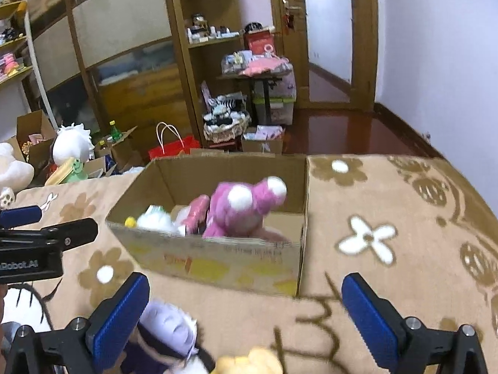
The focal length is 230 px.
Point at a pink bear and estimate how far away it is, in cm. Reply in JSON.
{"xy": [239, 207], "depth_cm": 17.9}
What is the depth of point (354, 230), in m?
0.321
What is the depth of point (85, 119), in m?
1.370
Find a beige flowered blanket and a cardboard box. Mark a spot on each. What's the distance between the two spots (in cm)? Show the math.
Beige flowered blanket: pixel (406, 222), depth ~ 30.6 cm
Cardboard box: pixel (245, 264), depth ~ 23.4 cm
Gap in the image plane ~ 26.3 cm
Depth gap = 30.6 - 23.4 = 7.2 cm
Total distance = sqrt(gap in the image plane**2 + depth gap**2) = sqrt(26.3**2 + 7.2**2) = 27.3 cm
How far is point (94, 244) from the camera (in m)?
0.373
